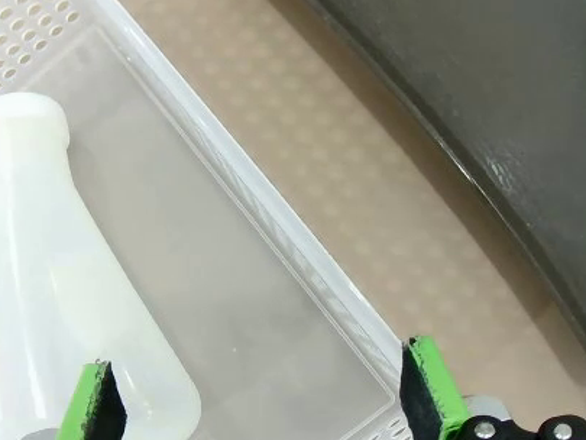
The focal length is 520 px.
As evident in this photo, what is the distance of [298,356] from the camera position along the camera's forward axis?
0.246 metres

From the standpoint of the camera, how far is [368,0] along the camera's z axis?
10.27 inches

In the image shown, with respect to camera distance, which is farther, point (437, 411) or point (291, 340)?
point (291, 340)

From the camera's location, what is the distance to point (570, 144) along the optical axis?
0.253m

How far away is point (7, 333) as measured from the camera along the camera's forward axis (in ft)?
0.700

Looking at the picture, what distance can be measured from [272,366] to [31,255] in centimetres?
12.7

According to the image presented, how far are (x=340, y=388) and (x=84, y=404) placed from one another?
0.158 metres

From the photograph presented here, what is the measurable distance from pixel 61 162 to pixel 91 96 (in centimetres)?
4.1

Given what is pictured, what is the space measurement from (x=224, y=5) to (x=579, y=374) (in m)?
0.279

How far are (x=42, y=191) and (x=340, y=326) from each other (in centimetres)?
15.9

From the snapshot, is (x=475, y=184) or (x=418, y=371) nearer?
(x=418, y=371)

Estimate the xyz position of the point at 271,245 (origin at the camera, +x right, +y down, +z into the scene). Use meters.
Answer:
(-0.010, 0.012, 0.252)

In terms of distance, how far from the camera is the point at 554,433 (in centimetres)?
9.3

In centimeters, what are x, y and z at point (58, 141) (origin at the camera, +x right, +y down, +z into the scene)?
(-11.7, -4.0, 24.3)

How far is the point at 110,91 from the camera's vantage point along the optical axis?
10.17 inches

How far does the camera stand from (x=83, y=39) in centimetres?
26.2

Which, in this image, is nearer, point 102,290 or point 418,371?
point 418,371

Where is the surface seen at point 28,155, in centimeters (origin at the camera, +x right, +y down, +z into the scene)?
(-12.9, -3.2, 23.3)

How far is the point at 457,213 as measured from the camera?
26.1cm

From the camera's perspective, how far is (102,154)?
0.834ft

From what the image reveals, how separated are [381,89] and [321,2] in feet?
0.182
